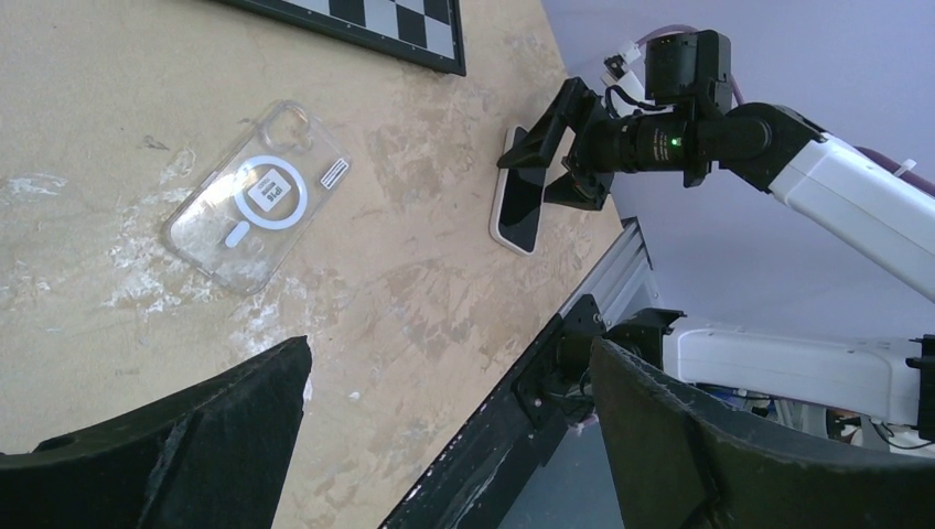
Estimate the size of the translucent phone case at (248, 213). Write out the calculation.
Real size: about 15.0 cm
Edge pixels: (202, 270), (322, 125)
Size in pixels = sqrt((322 - 202)^2 + (270 - 125)^2) = 188 px
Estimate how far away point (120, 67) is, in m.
0.303
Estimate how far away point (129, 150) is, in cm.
30.3
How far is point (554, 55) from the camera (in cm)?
67.1
